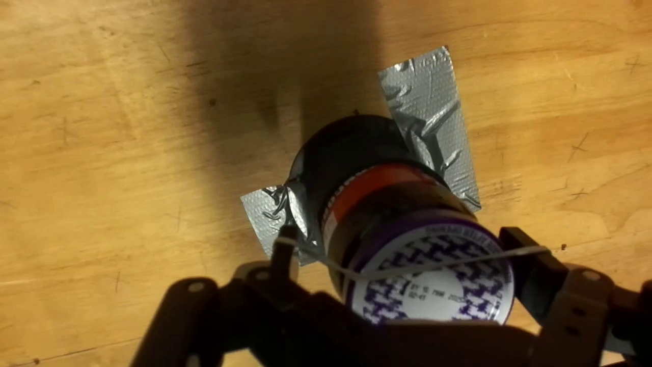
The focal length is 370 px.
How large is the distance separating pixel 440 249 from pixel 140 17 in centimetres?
20.7

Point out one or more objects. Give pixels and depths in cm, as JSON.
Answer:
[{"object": "wooden table", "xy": [127, 92], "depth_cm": 22.8}, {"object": "orange label", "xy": [379, 186], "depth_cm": 17.5}, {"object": "cup", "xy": [415, 242], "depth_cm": 14.2}]

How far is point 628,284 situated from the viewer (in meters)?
0.335

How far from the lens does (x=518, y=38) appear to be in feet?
0.811

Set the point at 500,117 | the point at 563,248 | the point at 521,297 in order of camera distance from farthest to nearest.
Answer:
the point at 563,248
the point at 500,117
the point at 521,297

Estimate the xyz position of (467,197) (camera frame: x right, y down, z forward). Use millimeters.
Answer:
(106, 9, 282)

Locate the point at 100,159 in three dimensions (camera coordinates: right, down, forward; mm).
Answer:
(-146, -17, 240)

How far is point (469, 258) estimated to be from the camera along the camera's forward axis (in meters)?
0.142

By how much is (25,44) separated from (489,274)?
270 mm

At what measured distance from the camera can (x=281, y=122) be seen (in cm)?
24.6

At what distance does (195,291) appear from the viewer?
10.4 cm

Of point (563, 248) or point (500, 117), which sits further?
point (563, 248)

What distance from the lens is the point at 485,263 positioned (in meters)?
0.143

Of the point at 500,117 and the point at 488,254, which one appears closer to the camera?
the point at 488,254

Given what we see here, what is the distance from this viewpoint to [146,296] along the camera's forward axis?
10.90 inches

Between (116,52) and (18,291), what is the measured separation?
18.4 cm

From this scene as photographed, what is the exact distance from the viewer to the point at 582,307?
0.093 m

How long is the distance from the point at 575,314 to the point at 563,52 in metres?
0.228
